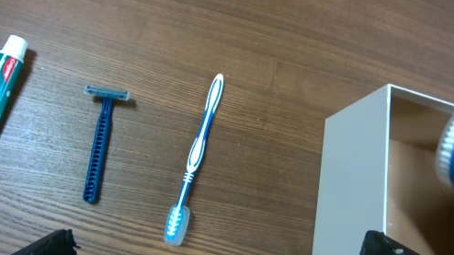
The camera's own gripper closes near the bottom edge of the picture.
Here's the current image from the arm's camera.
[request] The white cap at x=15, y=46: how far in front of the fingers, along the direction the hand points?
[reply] That'd be 0.223 metres.
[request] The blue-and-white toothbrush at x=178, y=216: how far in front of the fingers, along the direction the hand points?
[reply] That'd be 0.146 metres.
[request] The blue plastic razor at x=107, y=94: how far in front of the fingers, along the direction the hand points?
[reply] That'd be 0.215 metres.
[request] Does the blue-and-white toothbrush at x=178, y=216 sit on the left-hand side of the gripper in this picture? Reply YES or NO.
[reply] YES
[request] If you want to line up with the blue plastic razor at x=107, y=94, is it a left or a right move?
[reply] Looks like left.
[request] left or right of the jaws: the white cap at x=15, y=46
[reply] My answer: left.
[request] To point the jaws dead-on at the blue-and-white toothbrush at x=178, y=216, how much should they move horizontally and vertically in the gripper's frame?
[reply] Go 0.037 metres left and 0.113 metres down.
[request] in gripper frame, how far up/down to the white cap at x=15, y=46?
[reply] The gripper should go 0.028 metres up.
